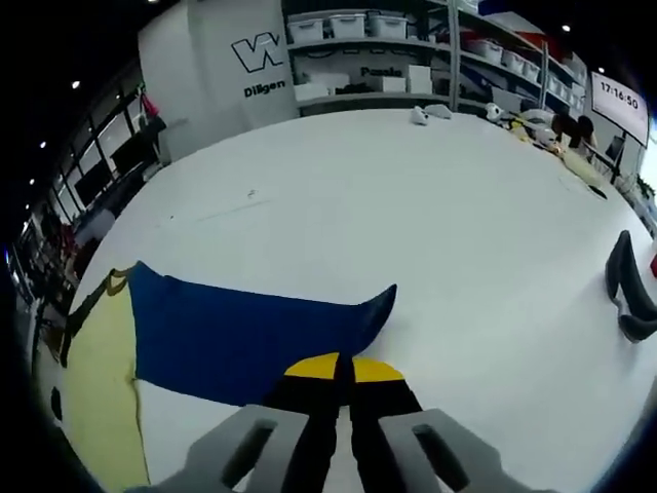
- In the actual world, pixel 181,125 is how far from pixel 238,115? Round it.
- about 68 centimetres
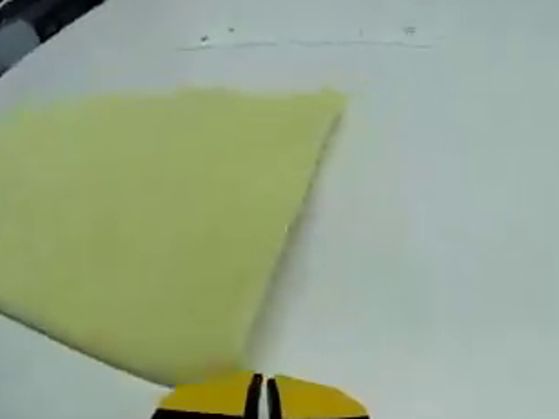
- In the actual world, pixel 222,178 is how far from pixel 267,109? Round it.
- about 8 centimetres
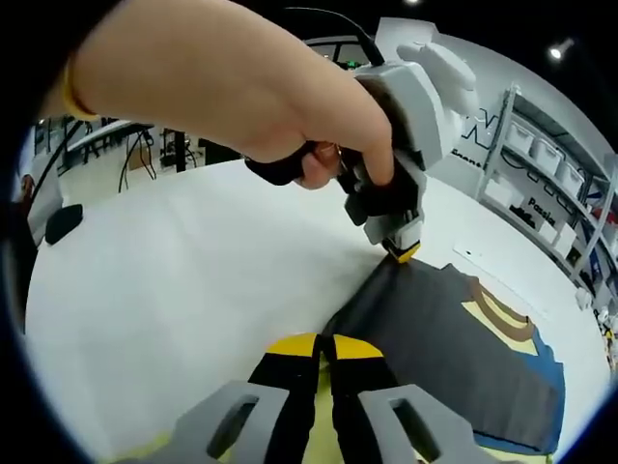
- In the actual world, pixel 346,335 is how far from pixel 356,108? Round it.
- about 13 centimetres
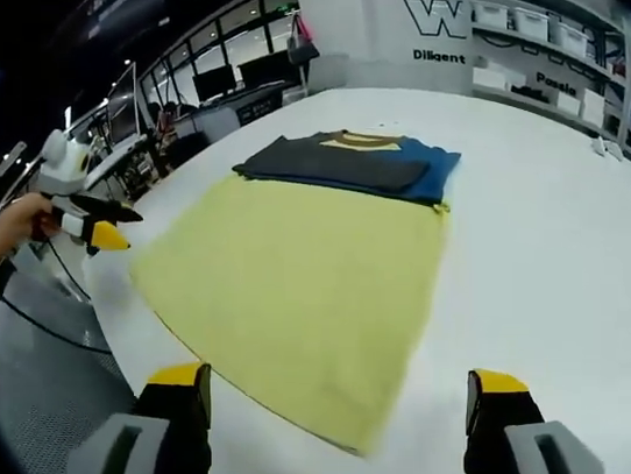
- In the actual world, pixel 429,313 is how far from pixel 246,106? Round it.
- about 231 centimetres
